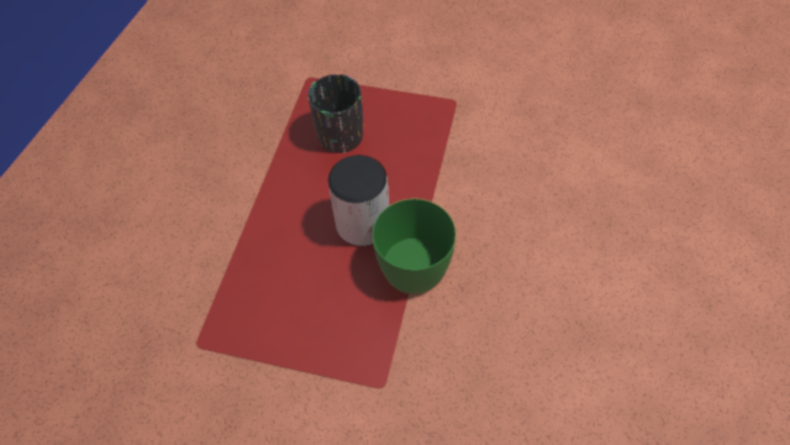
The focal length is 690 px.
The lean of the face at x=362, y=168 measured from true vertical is 90°.
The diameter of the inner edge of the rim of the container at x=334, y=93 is 69 mm.
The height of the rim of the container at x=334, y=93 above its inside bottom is 87 mm.
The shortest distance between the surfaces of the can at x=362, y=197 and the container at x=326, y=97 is 87 mm.
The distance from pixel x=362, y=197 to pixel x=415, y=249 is 125 mm.
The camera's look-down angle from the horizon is 57°.
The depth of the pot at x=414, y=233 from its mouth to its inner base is 79 mm.
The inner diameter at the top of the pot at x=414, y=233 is 100 mm.
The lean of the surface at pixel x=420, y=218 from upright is 6°.
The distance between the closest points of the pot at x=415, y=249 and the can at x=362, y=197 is 8 mm.
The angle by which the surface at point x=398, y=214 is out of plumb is 4°.
